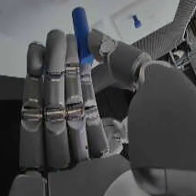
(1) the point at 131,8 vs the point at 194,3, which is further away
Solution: point at 194,3
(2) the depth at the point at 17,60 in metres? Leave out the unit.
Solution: 0.199
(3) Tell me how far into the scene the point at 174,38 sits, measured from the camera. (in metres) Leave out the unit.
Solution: 0.446
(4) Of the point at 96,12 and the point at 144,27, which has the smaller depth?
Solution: point at 96,12
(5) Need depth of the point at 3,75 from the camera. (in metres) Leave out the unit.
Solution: 0.222
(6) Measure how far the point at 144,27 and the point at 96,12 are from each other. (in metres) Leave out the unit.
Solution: 0.154
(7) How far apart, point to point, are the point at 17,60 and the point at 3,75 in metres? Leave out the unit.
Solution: 0.064
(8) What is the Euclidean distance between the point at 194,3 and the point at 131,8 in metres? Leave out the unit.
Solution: 0.242
